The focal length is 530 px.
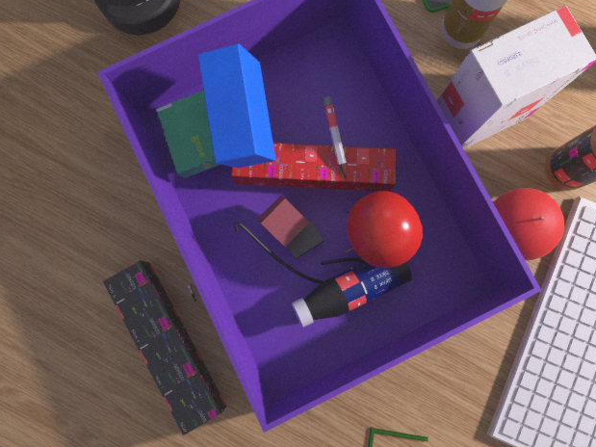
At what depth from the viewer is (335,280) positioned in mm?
588

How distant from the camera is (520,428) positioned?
1.951ft

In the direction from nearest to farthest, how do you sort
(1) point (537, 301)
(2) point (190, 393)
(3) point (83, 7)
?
(2) point (190, 393) < (1) point (537, 301) < (3) point (83, 7)

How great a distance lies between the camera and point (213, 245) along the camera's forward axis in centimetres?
64.1

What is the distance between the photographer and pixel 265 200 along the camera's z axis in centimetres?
64.7

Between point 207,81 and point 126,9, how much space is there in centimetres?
21.9

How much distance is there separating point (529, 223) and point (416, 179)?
142mm

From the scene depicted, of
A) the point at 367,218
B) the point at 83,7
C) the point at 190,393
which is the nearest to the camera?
the point at 367,218

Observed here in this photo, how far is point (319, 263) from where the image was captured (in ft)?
2.085

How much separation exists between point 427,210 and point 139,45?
0.423 m

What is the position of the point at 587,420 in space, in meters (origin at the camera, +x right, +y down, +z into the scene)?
(0.326, 0.221, 0.592)

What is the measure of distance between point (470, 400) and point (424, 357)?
0.232 ft

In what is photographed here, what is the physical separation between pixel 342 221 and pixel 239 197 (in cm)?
13.0

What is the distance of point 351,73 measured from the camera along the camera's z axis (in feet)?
2.195

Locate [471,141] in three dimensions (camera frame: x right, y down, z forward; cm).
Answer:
(20.3, -9.7, 61.9)

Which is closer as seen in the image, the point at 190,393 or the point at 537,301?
the point at 190,393

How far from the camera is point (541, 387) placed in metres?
0.598

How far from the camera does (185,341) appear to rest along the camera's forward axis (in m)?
0.597

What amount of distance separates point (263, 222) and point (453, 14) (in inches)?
13.23

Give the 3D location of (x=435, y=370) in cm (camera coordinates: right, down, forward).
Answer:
(16.2, 17.2, 61.9)

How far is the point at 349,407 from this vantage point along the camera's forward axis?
614 mm

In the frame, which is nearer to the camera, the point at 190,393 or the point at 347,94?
the point at 190,393
